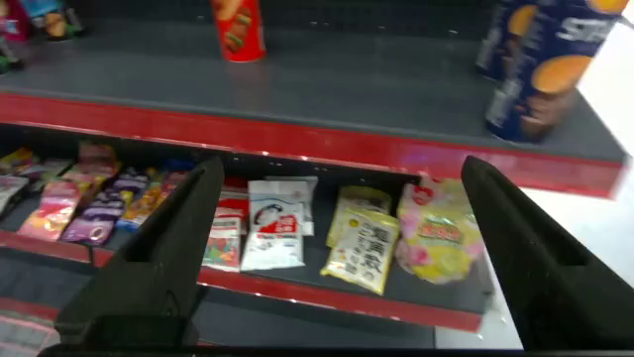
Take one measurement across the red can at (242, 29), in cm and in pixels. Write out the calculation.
Physical size ~ 6.2 cm
Endpoints: (219, 32), (261, 28)
Size in pixels = sqrt((261 - 219)**2 + (32 - 28)**2) = 42 px
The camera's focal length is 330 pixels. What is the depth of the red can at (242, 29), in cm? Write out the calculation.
Distance = focal length * physical size / size in pixels = 330 * 6.2 / 42 = 48.7 cm
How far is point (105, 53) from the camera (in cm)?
54.1
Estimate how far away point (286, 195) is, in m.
0.798
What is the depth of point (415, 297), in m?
0.682
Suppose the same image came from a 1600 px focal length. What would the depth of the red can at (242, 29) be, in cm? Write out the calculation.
Distance = focal length * physical size / size in pixels = 1600 * 6.2 / 42 = 236.2 cm
